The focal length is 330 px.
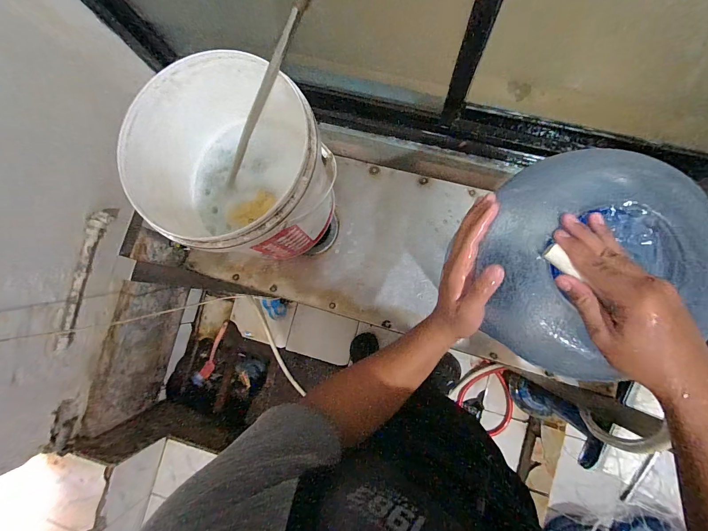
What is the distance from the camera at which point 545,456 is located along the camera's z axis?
124.2cm

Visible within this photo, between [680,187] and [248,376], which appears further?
[248,376]

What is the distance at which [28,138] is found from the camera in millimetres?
830

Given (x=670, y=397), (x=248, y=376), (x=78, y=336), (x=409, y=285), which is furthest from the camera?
(x=248, y=376)

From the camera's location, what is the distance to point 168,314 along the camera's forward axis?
4.224ft

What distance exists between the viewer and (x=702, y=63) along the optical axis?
0.67 metres

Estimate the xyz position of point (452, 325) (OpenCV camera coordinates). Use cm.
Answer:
(11.7, 7.1, 38.7)

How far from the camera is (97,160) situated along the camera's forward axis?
1.04m

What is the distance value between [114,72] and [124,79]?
0.04 metres

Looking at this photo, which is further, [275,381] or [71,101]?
[275,381]

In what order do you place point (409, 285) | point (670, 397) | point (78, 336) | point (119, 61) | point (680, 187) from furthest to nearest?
point (119, 61), point (78, 336), point (409, 285), point (680, 187), point (670, 397)

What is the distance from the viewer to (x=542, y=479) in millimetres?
1230

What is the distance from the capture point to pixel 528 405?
1.28 meters

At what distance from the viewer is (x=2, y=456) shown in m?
0.85

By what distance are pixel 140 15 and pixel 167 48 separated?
0.240 feet

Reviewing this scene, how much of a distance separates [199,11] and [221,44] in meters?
0.07

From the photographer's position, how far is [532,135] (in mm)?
691

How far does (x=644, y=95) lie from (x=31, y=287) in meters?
1.59

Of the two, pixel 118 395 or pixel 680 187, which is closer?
pixel 680 187

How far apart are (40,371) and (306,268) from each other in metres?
0.78

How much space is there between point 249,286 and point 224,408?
1074 mm

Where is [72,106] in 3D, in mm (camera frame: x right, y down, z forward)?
(-826, -467, 961)

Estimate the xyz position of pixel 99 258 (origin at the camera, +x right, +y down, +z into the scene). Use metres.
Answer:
(-0.731, -0.020, 0.942)
